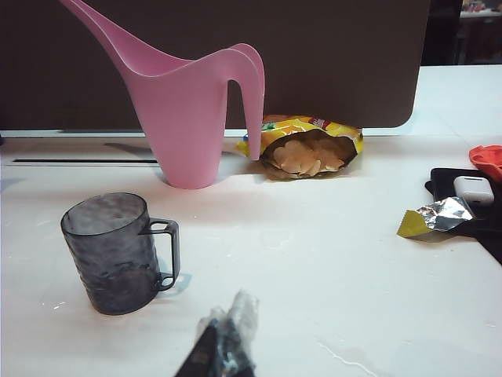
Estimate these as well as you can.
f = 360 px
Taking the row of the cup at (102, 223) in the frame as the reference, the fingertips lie below it.
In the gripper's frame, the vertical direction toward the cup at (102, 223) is down.
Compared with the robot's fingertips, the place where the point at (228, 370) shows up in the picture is lower.
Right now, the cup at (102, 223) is 31.3 cm from the gripper tips.
